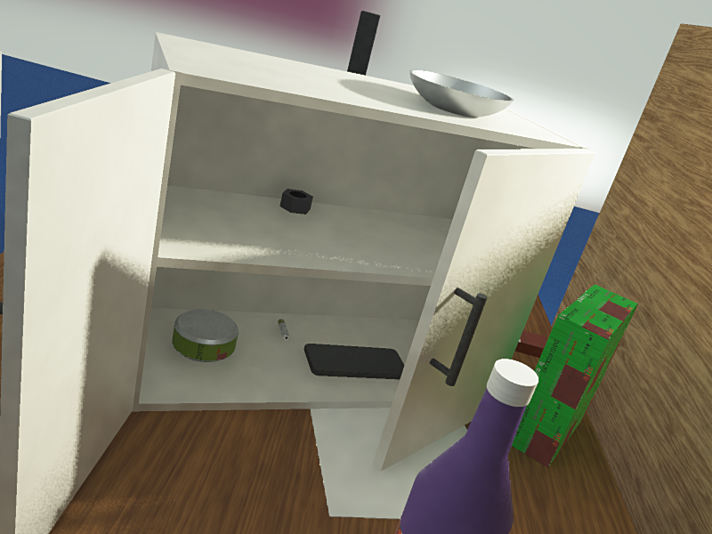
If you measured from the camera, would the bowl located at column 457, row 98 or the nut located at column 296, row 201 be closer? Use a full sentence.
Measured from the camera, the closer of the bowl located at column 457, row 98 and the nut located at column 296, row 201 is the bowl.
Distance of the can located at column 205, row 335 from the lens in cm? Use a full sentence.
From the viewpoint of this photo, the can located at column 205, row 335 is 83.5cm away.
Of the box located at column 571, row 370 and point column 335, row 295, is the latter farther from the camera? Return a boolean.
True
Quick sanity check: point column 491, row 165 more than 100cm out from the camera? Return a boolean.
False
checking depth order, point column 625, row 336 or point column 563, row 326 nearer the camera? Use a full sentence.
Comparing how far point column 625, row 336 and point column 563, row 326 are from the camera, the nearer is point column 563, row 326.
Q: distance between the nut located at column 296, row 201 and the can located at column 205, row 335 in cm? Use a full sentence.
The nut located at column 296, row 201 and the can located at column 205, row 335 sit about 21.6cm from each other.
